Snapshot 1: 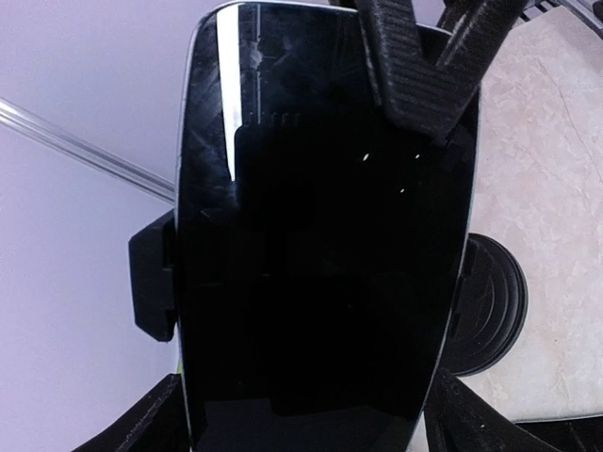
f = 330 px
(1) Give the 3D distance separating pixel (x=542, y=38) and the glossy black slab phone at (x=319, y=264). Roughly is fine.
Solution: 373 millimetres.
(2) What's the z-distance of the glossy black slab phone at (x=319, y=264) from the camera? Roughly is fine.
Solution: 69 millimetres.
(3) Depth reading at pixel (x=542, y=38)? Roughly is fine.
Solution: 249 millimetres.
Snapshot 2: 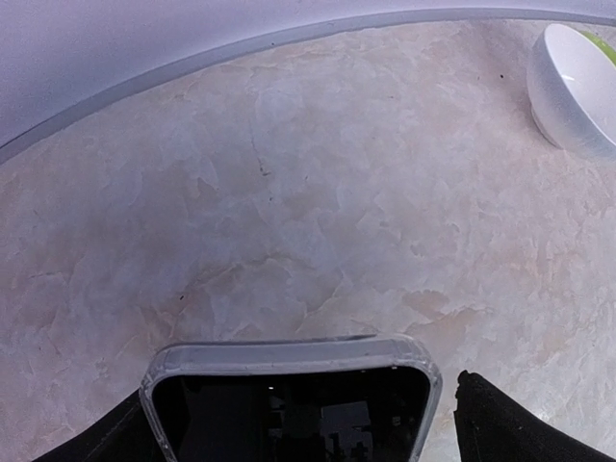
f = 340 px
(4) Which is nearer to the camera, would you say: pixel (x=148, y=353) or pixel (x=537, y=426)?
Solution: Pixel (x=537, y=426).
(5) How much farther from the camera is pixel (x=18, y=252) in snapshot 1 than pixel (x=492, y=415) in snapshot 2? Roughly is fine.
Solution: 317 millimetres.
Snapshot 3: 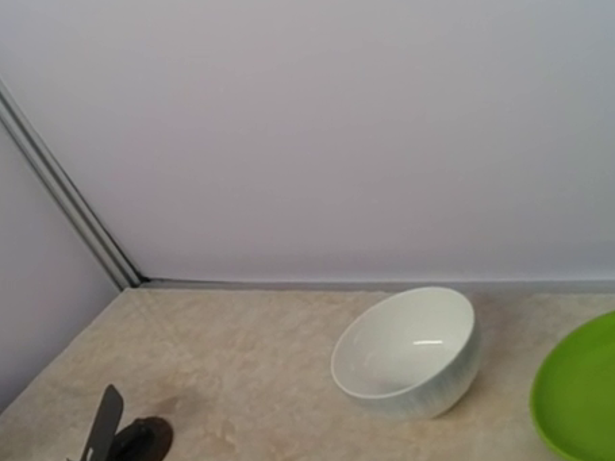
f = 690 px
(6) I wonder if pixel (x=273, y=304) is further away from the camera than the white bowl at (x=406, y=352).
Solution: Yes.
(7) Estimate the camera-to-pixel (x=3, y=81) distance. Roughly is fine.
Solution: 955 millimetres.
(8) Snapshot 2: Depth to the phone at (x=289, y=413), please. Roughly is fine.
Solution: 71 millimetres.
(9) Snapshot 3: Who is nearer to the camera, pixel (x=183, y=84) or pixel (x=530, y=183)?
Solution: Pixel (x=530, y=183).
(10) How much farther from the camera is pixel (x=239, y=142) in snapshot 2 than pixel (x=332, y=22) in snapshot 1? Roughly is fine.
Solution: 139 millimetres.
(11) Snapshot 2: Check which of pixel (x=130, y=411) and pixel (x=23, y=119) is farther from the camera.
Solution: Pixel (x=23, y=119).
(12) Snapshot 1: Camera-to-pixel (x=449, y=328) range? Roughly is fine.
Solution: 78 millimetres.
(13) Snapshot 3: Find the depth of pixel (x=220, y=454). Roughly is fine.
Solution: 611 millimetres.
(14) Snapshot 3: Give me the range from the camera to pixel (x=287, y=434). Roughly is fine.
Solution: 594 millimetres.
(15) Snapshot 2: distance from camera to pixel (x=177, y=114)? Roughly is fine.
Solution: 201 millimetres.
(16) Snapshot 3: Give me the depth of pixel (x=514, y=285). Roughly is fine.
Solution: 635 millimetres.
